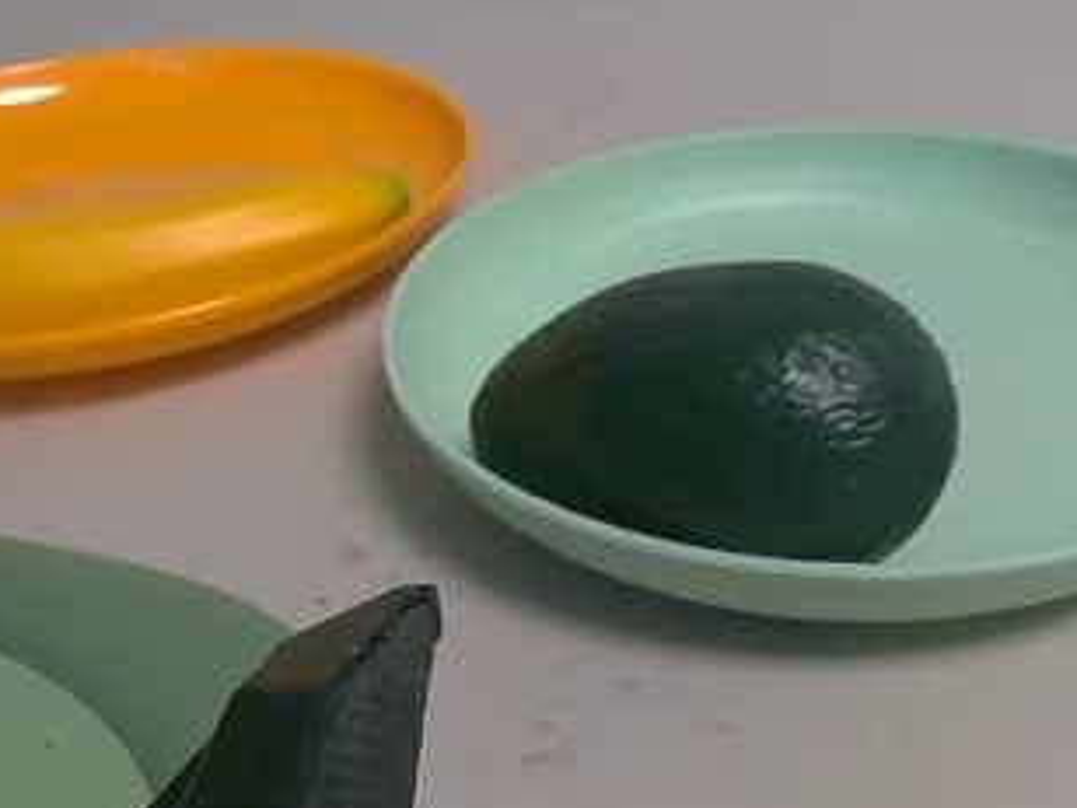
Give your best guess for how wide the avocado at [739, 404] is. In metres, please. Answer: 0.051 metres
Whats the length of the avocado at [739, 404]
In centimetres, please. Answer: 8.5 centimetres
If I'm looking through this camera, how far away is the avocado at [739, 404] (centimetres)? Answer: 22.9 centimetres
